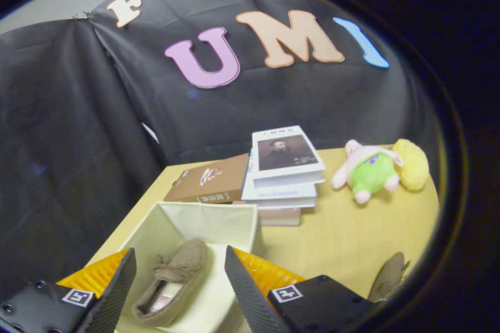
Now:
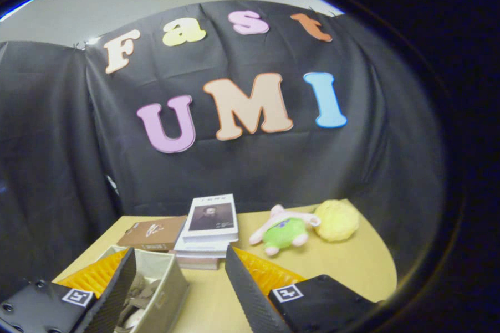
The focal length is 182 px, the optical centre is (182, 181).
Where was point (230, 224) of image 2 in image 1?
[312, 159]
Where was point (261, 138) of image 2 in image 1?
[316, 68]
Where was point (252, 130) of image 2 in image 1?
[304, 58]
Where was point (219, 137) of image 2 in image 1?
[269, 64]
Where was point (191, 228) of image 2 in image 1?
[261, 166]
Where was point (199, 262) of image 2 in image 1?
[274, 215]
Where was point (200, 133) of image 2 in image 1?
[245, 62]
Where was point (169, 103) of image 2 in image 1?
[200, 37]
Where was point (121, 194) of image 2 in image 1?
[162, 141]
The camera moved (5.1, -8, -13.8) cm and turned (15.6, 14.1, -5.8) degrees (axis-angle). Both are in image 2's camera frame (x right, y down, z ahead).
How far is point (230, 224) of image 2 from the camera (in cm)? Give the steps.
Match in image 1: (312, 159)
Lens distortion: too large to triangulate
Estimated depth ≈ 53.1 cm
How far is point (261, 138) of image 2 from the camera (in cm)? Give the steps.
Match in image 1: (316, 68)
Lens distortion: too large to triangulate
Estimated depth ≈ 76.1 cm
